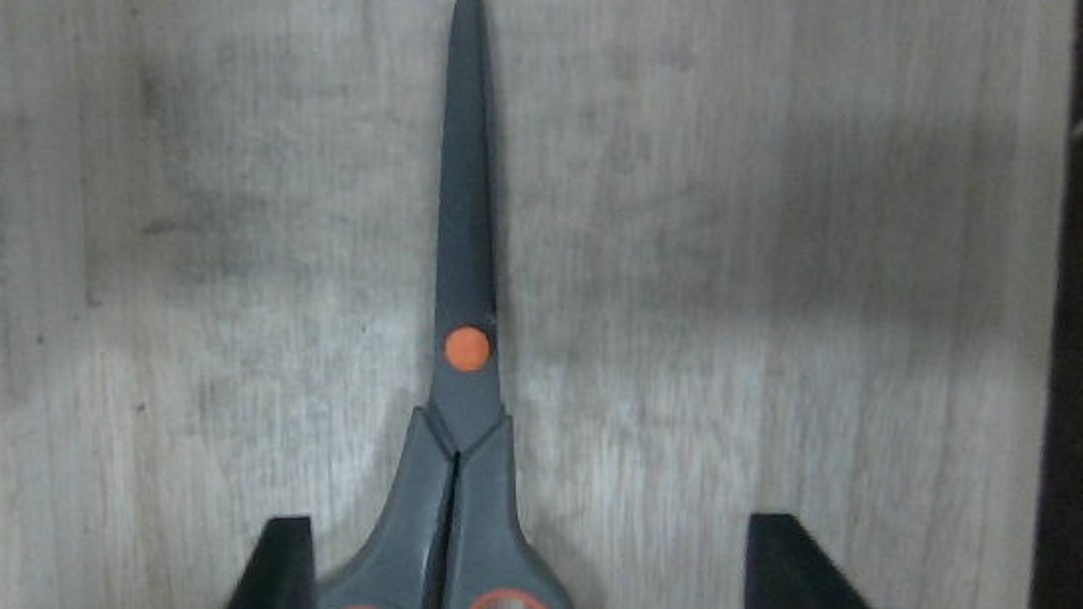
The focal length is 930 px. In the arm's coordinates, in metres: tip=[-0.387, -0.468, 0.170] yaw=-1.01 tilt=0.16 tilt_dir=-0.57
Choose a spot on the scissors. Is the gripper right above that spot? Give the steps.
Scissors: at (447, 558)
Spot straight below the gripper: (490, 459)
Offset right in the image ≈ -0.009 m
Offset up in the image ≈ -0.024 m
Image right, in the arm's axes = (cos(yaw), sin(yaw)) = (cos(-1.01), sin(-1.01)) = (0.532, -0.847)
Image up, in the arm's axes = (-sin(yaw), cos(yaw)) = (0.847, 0.532)
Move = offset right · image right + offset up · image up = -0.009 · (0.532, -0.847) + (-0.024) · (0.847, 0.532) = (-0.025, -0.005) m
Goal = tip + move = (-0.387, -0.468) + (-0.025, -0.005) = (-0.412, -0.473) m
Length of the move = √((-0.025)² + (-0.005)²) = 0.025 m
Lined up (within 0.02 m)? 0.025 ≥ 0.02, so no
